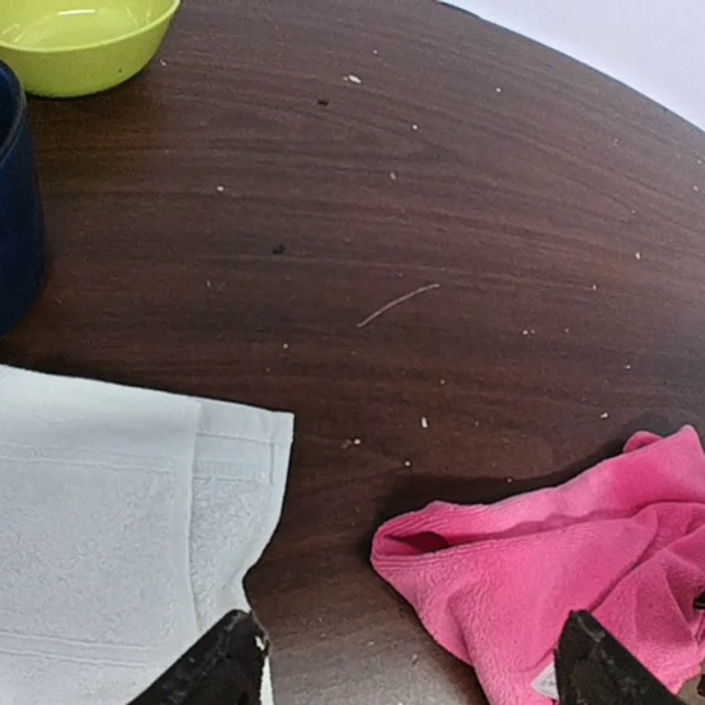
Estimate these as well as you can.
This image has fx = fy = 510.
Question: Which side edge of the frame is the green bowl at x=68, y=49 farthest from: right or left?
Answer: Right

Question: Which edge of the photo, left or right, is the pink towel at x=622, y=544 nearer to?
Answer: Right

